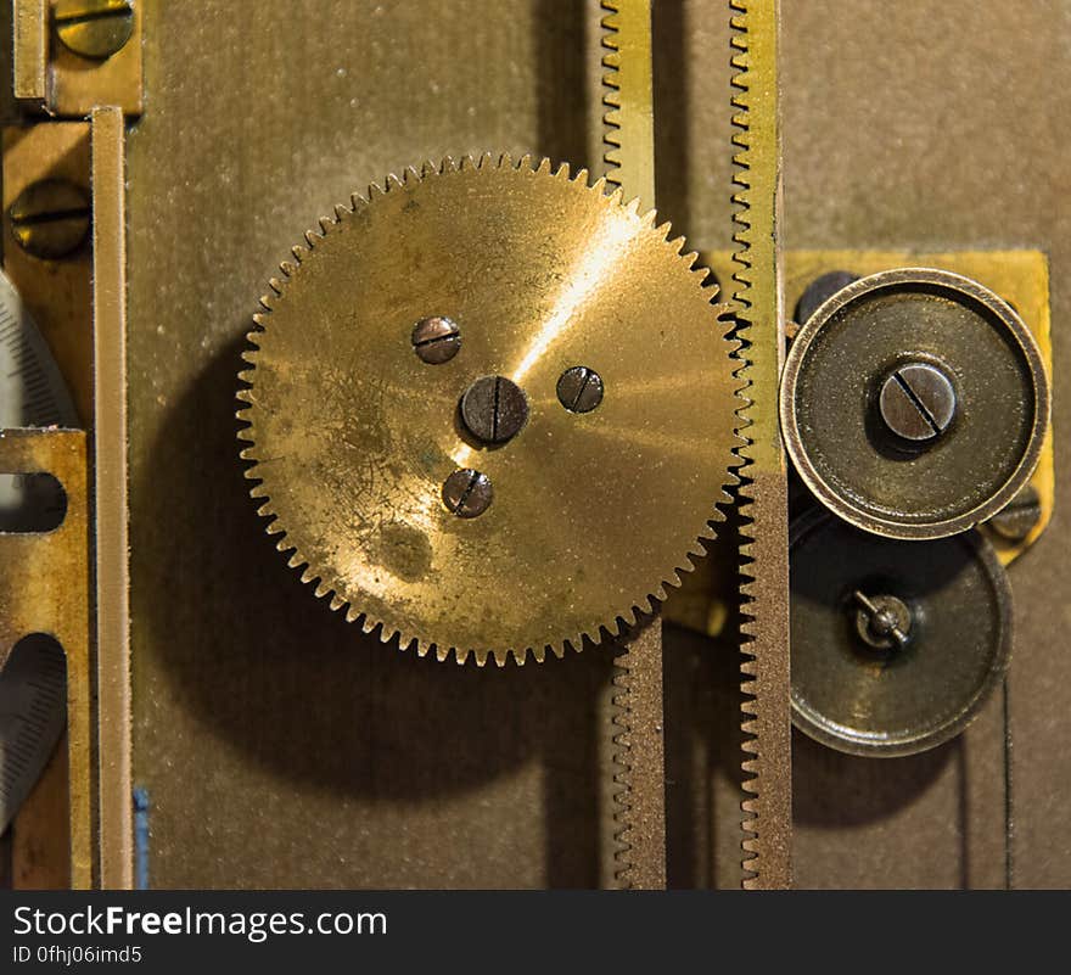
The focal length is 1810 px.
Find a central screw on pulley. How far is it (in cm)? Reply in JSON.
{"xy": [918, 402], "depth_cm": 15.7}
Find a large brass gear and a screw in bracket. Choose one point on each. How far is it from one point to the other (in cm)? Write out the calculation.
Large brass gear: at (409, 426), depth ≈ 15.1 cm
Screw in bracket: at (51, 218), depth ≈ 16.3 cm
Gap in the image plane ≈ 3.8 cm
Depth gap = 16.3 - 15.1 = 1.2 cm
Straight-line distance = sqrt(gap in the image plane^2 + depth gap^2) = sqrt(3.8^2 + 1.2^2) = 4.0 cm
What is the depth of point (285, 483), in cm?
15.0
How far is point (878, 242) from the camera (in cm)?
16.9
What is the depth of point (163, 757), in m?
0.167
